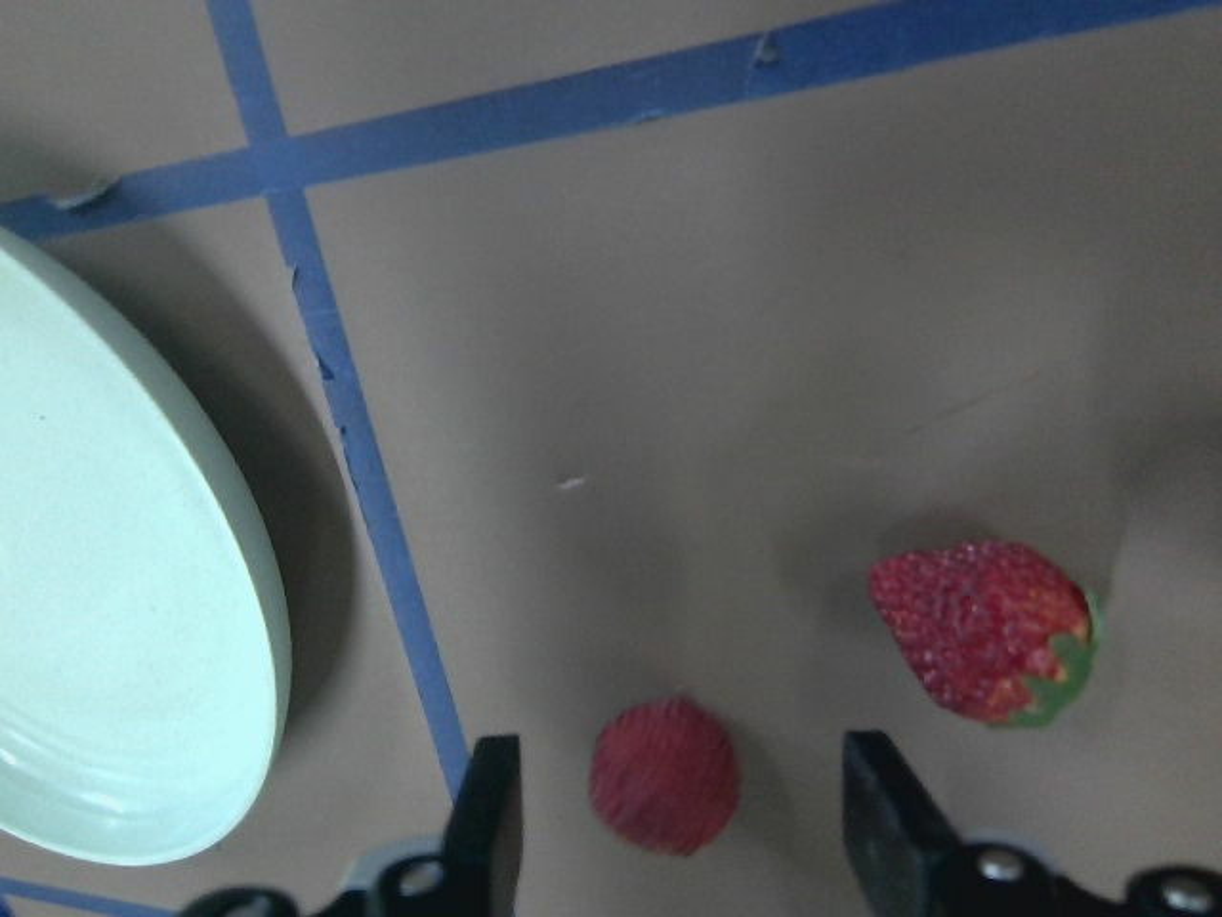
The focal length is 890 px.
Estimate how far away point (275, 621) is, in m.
0.199
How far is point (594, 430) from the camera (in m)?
0.180
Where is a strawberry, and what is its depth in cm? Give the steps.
Pixel: (990, 625)
Opposite edges: (983, 541), (983, 721)
Apparent size = 721 − 541 = 180 px
Physical size ≈ 3.1 cm
Distance = focal length × physical size / apparent size = 890 × 3.1 / 180 = 15.3 cm
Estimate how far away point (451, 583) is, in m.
0.207
